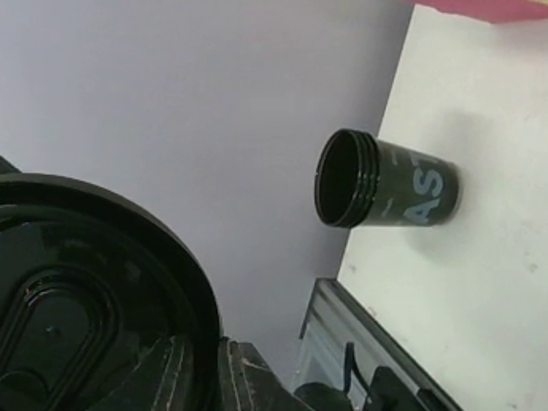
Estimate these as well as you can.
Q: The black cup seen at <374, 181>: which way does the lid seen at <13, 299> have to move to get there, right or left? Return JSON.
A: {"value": "right"}
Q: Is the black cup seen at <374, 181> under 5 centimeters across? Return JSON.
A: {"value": false}
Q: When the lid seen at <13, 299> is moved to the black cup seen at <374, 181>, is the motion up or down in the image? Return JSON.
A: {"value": "up"}
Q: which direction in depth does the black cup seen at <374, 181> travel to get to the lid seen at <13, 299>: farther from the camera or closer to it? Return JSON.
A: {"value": "closer"}
